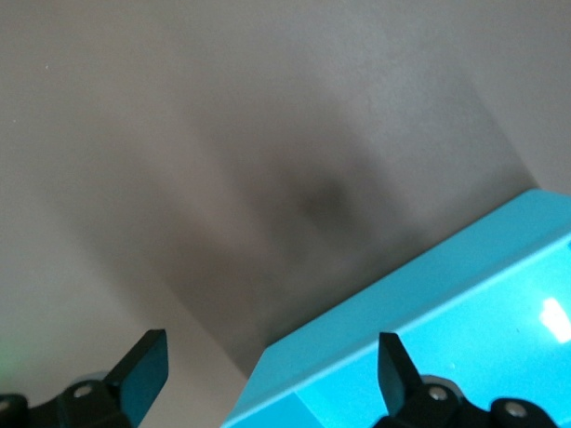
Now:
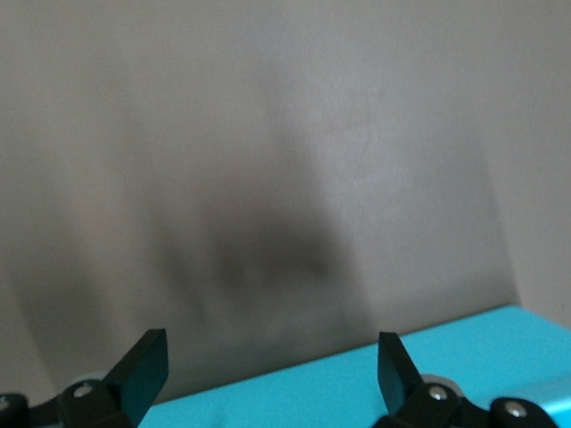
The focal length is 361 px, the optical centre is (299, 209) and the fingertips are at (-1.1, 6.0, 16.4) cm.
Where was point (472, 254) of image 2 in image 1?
[484, 159]
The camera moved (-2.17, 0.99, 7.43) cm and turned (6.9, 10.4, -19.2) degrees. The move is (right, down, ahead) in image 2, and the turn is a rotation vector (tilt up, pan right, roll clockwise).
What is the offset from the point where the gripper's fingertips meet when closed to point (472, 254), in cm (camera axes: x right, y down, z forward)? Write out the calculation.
In image 1: (484, 159)
Lens distortion: small
Without the rotation = (484, 159) rotated by (-6.9, -10.4, 19.2) degrees = (407, 253)
Parallax in x = 407 - 472 = -65 px
Pixels from centre = 407 - 299 = 108 px
Depth = (focal length * move right - pixels from centre * move ahead) / parallax = (361 * (-2.17) - 108 * 7.43) / (-65) = (-783.37 - 802.44) / (-65) = -1585.81 / (-65) = 24.4 cm
Right of the camera = (x - centre x) * depth / focal length = (472 - 299) * 24.4 / 361 = 11.7 cm
Down from the camera = (y - centre y) * depth / focal length = (254 - 209) * 24.4 / 361 = 3.0 cm
From the fingertips = (right, down, depth) - fingertips = (11.7, 3.0, 24.4) - (-1.1, 6.0, 16.4) = (12.8, -3.0, 8.0) cm
Between the fingers? no
